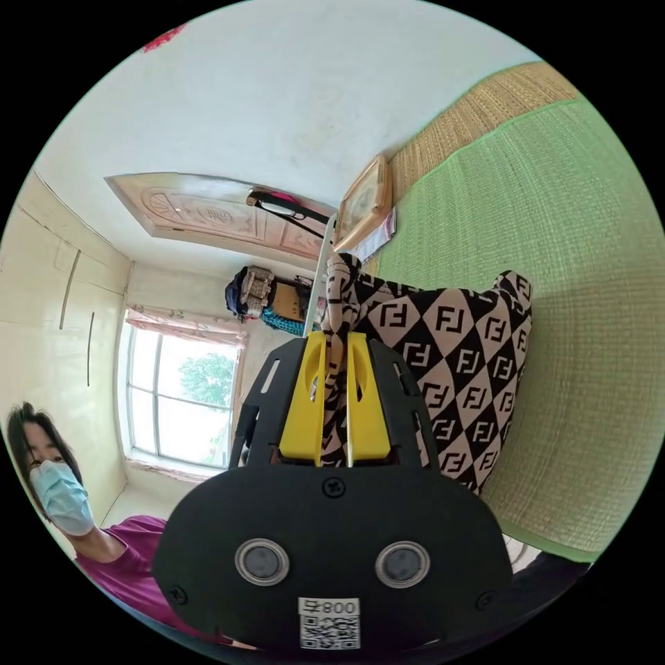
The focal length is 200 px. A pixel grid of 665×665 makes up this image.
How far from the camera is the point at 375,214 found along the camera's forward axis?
0.59m

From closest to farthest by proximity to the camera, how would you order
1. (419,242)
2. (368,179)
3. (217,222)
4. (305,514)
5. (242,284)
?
(305,514), (419,242), (368,179), (217,222), (242,284)

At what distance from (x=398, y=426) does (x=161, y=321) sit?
3.65 meters

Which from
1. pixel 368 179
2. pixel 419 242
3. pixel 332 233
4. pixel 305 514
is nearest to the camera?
pixel 305 514

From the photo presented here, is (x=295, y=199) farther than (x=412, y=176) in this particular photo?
Yes

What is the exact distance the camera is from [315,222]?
1184mm

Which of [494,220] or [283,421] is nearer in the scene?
[283,421]

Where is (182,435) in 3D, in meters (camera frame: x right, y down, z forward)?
(-2.922, 1.806, 2.759)

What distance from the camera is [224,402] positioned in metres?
3.08

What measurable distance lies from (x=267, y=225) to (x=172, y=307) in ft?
7.40

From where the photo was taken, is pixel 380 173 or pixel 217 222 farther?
pixel 217 222

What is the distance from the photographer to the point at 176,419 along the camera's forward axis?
2.72 metres

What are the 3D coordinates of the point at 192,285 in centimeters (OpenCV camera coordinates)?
(-228.0, -85.7, 252.5)

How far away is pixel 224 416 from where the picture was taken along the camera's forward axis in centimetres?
310.0

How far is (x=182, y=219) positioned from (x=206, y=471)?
4.12 meters

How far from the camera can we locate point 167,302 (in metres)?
2.38

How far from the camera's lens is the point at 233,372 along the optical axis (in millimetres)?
3082

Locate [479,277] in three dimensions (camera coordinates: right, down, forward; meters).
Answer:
(0.266, -0.116, 0.300)

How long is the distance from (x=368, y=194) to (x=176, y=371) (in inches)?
146.98

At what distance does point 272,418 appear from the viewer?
0.07 metres

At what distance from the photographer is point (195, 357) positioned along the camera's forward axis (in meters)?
2.82

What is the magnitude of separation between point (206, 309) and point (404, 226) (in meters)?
3.10

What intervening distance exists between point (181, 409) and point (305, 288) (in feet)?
10.14
